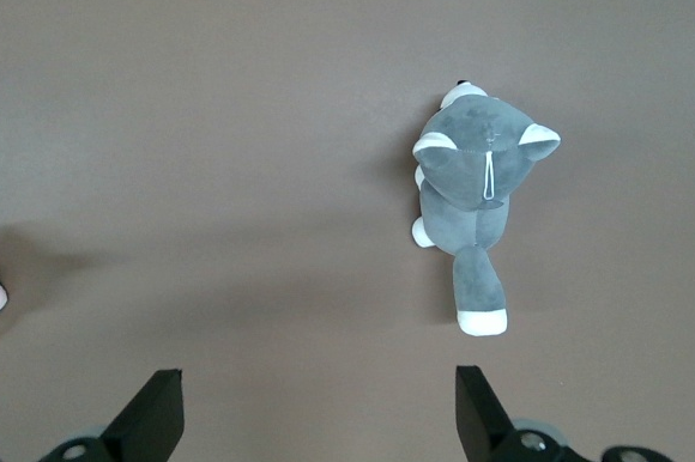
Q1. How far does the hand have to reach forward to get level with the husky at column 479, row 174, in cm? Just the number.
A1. 29

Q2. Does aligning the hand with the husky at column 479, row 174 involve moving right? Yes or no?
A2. Yes

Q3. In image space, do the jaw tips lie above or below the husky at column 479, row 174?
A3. Below

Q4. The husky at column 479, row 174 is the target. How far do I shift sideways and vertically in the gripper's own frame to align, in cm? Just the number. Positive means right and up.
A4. [14, 6]

